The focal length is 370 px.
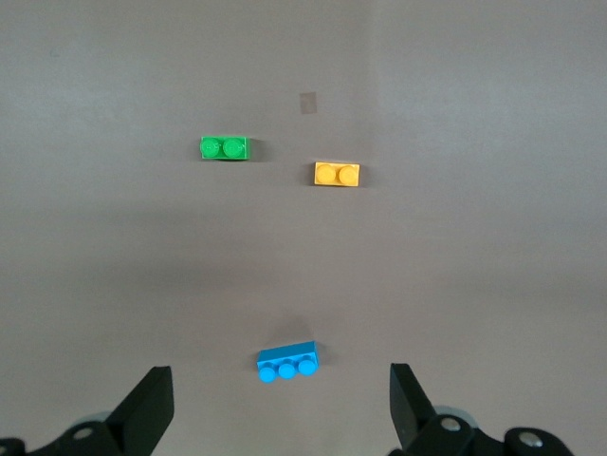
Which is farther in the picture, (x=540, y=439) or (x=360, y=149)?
(x=360, y=149)

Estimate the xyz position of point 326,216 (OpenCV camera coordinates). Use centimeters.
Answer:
(3.1, -2.5, 57.3)

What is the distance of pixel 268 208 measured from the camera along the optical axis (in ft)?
1.875

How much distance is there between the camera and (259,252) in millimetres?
586

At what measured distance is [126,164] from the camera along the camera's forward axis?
1.835ft

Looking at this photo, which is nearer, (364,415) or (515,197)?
(515,197)

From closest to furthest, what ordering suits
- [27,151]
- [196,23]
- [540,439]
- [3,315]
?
[540,439]
[196,23]
[27,151]
[3,315]

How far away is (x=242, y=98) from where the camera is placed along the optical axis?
0.539 m

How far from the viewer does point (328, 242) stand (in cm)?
58.1

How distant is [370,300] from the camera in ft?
1.969

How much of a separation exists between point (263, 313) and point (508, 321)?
1.334 ft

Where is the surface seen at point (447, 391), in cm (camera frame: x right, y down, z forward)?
(24.3, 27.6, 63.2)

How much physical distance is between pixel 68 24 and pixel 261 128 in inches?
12.14

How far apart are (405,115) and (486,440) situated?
503 mm

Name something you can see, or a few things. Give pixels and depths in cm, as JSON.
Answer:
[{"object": "green two-stud brick", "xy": [225, 148], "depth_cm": 50.5}, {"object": "blue three-stud brick", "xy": [289, 361], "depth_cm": 58.4}, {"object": "yellow block", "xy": [337, 173], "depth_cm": 52.4}]

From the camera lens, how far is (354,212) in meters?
0.571

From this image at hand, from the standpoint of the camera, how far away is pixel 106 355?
62.4 cm

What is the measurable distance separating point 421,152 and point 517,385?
43.4 cm
